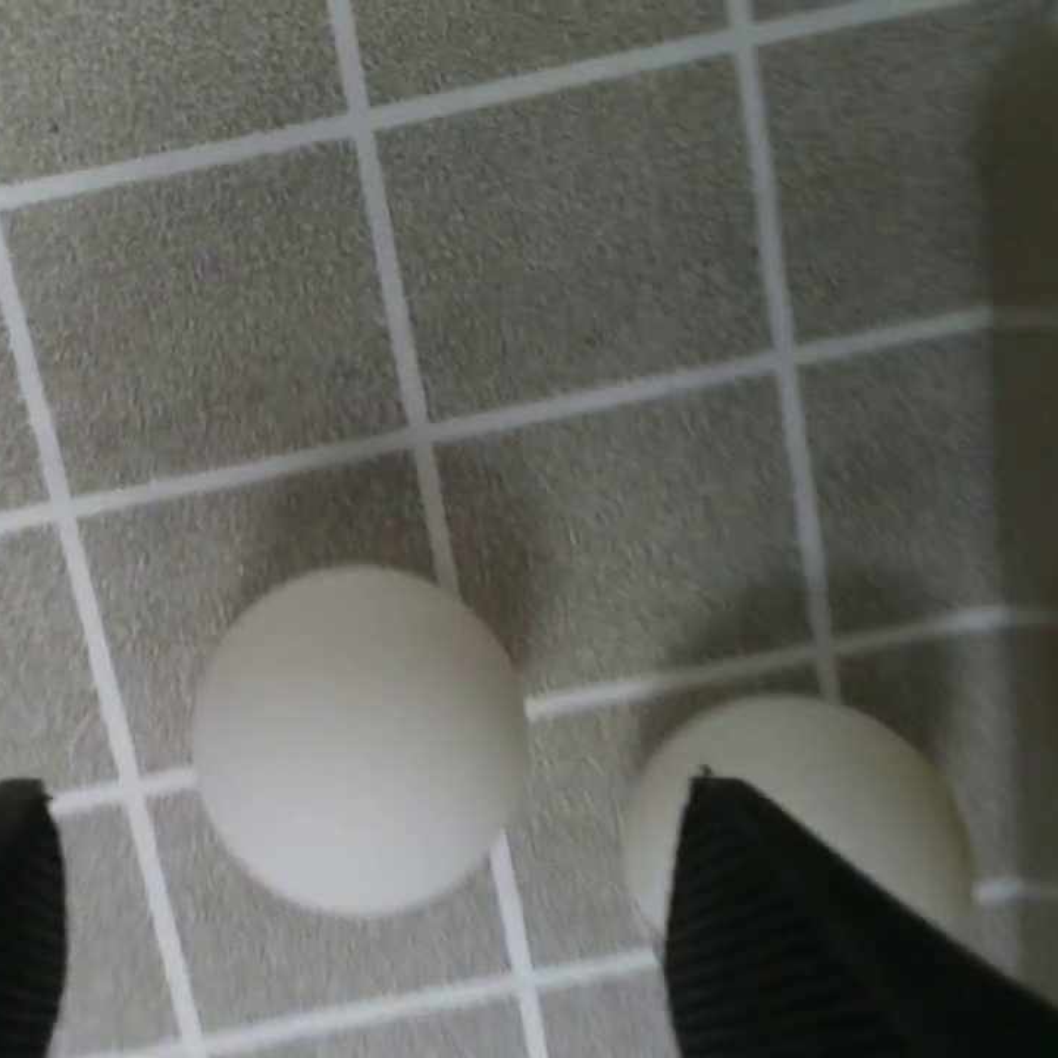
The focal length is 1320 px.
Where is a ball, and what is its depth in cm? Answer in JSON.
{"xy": [357, 725], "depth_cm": 14.9}
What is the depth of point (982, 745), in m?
0.18
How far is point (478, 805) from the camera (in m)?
0.15
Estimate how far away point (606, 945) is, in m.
0.18
